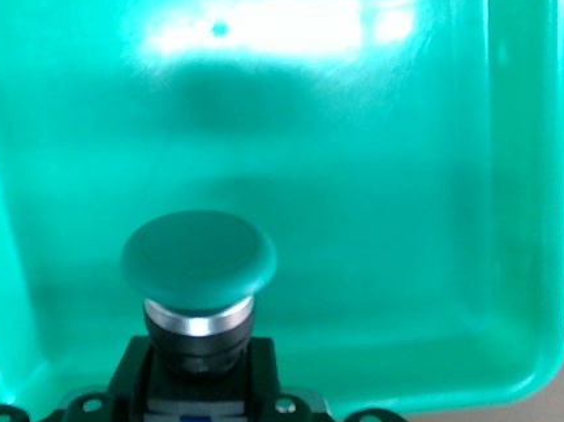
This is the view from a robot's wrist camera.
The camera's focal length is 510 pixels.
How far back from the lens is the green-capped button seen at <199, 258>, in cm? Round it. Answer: 13 centimeters
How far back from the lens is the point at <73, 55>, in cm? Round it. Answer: 20 centimeters
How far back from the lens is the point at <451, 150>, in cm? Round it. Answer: 22 centimeters
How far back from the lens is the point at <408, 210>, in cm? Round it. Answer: 22 centimeters
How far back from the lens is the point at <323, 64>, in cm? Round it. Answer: 20 centimeters
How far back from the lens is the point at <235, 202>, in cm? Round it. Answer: 22 centimeters
